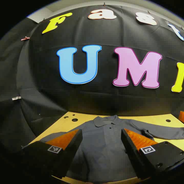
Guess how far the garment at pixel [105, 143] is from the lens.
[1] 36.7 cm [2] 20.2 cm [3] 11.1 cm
[1] 36.7 cm
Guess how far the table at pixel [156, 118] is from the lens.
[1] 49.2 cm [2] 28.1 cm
[1] 49.2 cm
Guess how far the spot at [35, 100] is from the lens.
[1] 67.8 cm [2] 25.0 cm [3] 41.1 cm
[1] 67.8 cm
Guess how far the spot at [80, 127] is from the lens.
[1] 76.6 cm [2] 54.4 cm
[2] 54.4 cm
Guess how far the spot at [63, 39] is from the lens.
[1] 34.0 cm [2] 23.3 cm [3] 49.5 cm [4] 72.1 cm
[3] 49.5 cm
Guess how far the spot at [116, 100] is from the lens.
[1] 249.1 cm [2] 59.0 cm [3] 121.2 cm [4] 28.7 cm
[2] 59.0 cm
